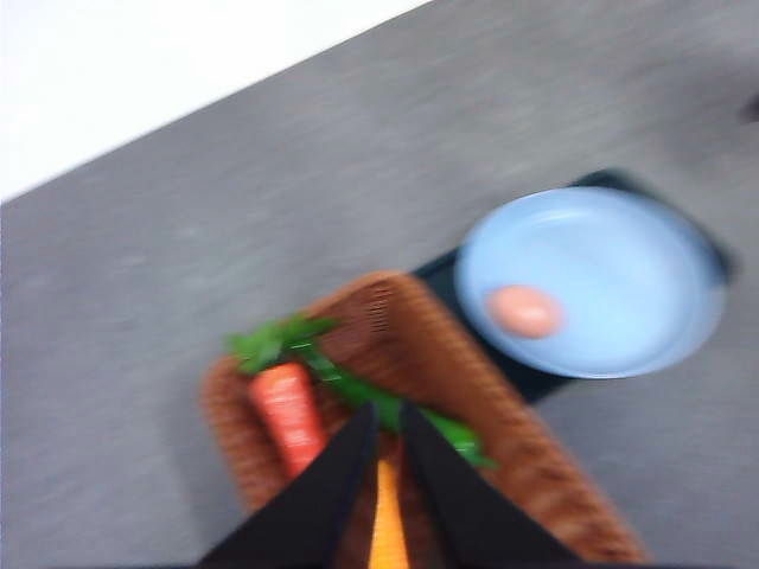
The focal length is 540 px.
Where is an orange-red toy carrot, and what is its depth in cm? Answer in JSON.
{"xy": [280, 394], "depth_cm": 41.2}
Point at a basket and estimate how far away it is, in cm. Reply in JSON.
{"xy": [396, 338], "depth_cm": 47.2}
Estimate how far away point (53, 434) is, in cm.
48.7
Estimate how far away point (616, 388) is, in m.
0.451
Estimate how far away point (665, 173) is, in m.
0.581
